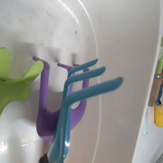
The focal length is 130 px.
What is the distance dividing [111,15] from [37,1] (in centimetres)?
8.9

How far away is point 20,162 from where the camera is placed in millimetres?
129

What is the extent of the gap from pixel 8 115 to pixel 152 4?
0.168m

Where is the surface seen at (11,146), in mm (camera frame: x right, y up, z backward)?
(-71, -63, -118)

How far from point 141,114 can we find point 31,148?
0.123 meters

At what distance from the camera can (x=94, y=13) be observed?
6.64 inches

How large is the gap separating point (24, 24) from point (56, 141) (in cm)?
9.6

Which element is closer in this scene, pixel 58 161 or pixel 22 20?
pixel 58 161

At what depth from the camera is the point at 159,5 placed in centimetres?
14.3

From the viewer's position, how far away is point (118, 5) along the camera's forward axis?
0.513 feet

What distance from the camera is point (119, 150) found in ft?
0.518

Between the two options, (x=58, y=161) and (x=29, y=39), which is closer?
(x=58, y=161)

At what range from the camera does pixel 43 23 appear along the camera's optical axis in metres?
0.124

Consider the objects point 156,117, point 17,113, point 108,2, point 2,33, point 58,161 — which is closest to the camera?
point 58,161

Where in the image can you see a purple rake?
(43, 115)

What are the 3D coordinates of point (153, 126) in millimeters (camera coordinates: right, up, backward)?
(247, -154, -534)

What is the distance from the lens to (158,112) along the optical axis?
1.626 ft

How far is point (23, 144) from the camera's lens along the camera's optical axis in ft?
0.422
